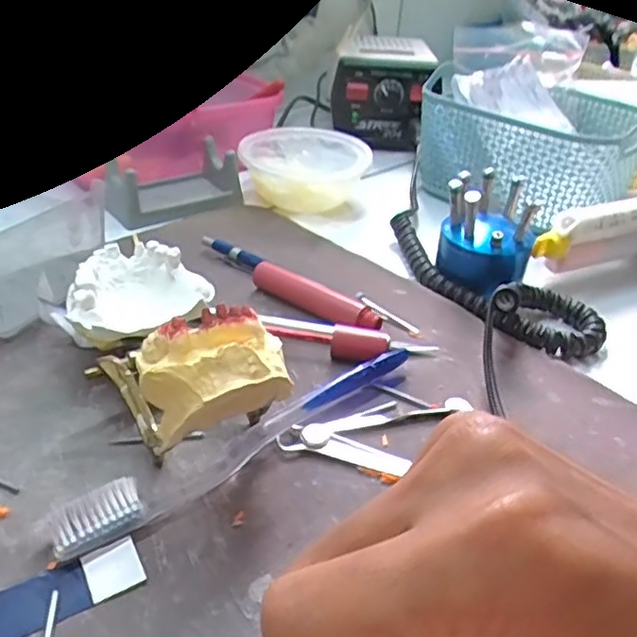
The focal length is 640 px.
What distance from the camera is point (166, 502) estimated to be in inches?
10.37

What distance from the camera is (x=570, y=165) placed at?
44.6 cm

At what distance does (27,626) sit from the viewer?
21.8 centimetres

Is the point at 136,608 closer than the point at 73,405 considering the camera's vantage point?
Yes

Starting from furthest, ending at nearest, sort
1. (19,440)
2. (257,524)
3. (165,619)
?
1. (19,440)
2. (257,524)
3. (165,619)

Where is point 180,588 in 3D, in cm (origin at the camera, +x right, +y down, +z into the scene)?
(-5.0, 9.8, 23.3)

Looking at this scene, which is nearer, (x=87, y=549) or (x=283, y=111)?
(x=87, y=549)

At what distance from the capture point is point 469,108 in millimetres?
482

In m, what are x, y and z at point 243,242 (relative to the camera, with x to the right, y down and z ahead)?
(-0.053, -0.054, 0.456)

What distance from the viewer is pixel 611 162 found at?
444 millimetres

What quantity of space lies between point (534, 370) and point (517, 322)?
0.031 metres

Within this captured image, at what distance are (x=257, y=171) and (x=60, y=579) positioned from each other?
321 mm

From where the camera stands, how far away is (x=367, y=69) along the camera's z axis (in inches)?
22.82

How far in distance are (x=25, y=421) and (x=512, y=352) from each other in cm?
25.7

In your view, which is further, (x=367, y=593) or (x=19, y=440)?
(x=19, y=440)

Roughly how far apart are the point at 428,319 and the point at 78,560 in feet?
0.762

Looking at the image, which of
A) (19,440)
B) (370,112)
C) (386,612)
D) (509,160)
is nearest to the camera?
(386,612)

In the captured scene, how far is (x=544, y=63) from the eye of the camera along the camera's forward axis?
0.533 m

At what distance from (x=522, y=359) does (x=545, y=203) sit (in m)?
0.164

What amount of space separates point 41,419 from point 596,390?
28.0 centimetres

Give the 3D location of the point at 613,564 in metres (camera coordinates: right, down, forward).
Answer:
(0.055, 0.046, 0.120)

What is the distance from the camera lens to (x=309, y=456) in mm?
288

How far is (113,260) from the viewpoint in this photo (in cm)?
34.4
